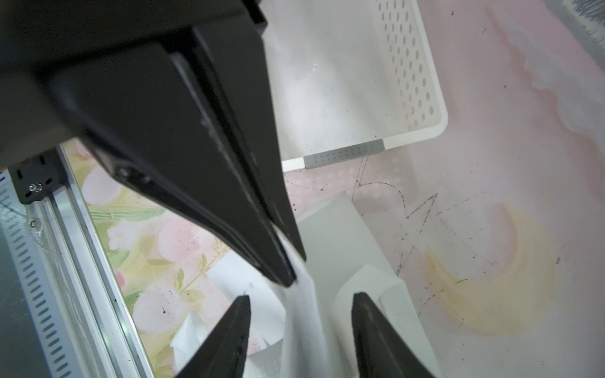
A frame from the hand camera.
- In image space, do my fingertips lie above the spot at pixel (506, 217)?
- no
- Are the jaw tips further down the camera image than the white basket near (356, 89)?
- yes
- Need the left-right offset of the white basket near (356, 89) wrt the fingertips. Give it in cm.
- 7.8 centimeters to the right
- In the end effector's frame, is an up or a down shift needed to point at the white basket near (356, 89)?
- up
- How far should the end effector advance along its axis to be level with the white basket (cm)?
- 26.3 centimeters
